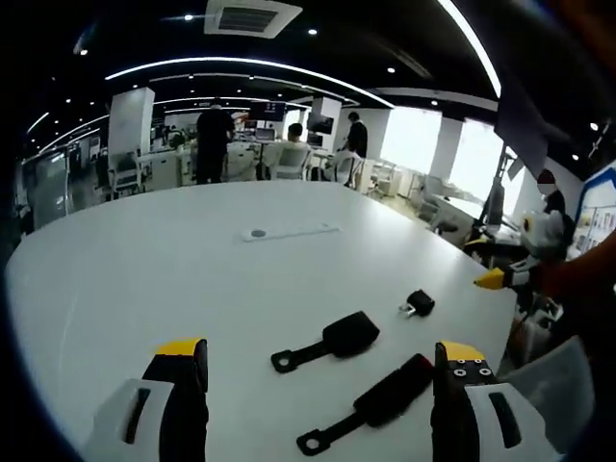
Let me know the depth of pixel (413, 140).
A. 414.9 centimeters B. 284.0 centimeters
A. 414.9 centimeters
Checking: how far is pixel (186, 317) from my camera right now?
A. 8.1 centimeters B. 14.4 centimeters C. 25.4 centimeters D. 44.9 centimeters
C. 25.4 centimeters
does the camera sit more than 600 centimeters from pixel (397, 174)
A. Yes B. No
B. No
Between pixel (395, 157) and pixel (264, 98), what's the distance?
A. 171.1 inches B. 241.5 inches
A. 171.1 inches
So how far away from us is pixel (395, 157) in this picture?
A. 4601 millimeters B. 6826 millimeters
A. 4601 millimeters
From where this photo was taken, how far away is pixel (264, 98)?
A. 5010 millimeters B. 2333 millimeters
A. 5010 millimeters
